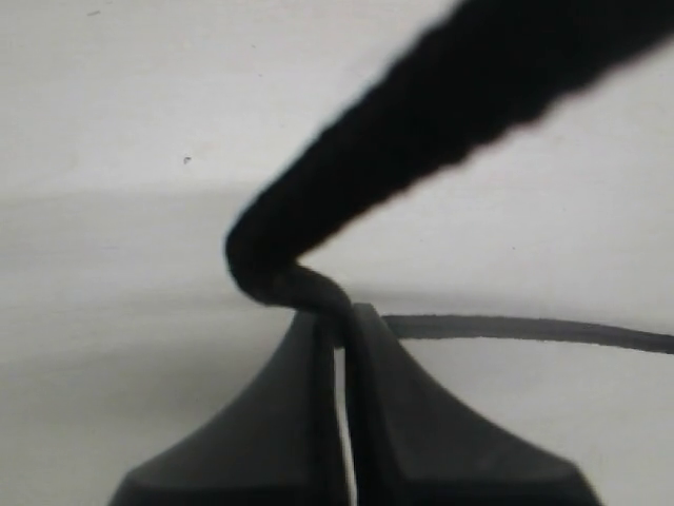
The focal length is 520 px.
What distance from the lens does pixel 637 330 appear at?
9.55 inches

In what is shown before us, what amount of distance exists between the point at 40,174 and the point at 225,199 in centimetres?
7.1

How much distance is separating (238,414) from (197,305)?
0.15m

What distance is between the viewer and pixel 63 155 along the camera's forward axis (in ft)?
0.68

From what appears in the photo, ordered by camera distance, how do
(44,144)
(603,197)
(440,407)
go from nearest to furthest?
(440,407)
(44,144)
(603,197)

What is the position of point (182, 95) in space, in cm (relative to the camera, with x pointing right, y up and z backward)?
(-6.2, 5.5, -21.3)

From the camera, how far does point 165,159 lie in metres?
0.21

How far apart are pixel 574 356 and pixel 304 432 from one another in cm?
20.8

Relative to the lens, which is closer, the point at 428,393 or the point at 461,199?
the point at 428,393

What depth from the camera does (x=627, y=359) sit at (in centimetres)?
24.2

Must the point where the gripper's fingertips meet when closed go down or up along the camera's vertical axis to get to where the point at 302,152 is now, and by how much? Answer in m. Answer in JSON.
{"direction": "up", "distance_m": 0.065}

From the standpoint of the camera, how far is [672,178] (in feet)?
0.80

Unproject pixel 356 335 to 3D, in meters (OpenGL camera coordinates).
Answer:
(0.004, -0.020, -0.099)

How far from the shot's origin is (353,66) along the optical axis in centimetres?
22.3

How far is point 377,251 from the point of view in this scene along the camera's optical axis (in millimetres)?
224

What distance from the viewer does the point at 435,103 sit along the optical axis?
8.89 inches

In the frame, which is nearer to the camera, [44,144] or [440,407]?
[440,407]

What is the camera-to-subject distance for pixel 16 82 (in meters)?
0.20

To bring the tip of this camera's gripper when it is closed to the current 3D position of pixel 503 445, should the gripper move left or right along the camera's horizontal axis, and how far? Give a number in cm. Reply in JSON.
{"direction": "right", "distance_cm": 1.8}

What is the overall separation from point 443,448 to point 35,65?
0.21 metres

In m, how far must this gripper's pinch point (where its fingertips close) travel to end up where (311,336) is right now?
0.03

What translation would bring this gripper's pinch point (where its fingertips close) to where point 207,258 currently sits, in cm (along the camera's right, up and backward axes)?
(-5.4, 2.0, -9.4)

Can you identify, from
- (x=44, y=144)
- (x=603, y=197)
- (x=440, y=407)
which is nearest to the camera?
(x=440, y=407)

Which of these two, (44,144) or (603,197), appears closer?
(44,144)

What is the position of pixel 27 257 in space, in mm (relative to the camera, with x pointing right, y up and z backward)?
(-120, -11, -204)

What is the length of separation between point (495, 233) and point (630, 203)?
67 millimetres

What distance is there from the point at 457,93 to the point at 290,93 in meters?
0.07
